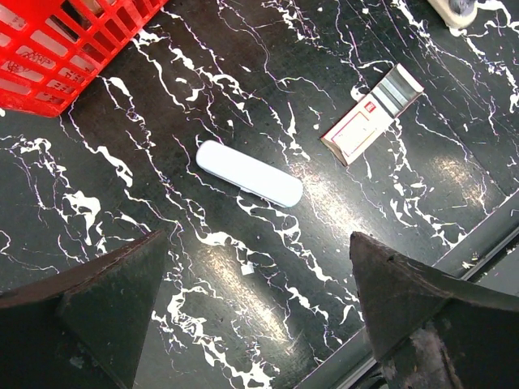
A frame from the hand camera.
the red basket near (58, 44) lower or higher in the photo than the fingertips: higher
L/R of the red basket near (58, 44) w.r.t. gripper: left
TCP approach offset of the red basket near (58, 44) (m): 0.17
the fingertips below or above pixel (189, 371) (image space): above
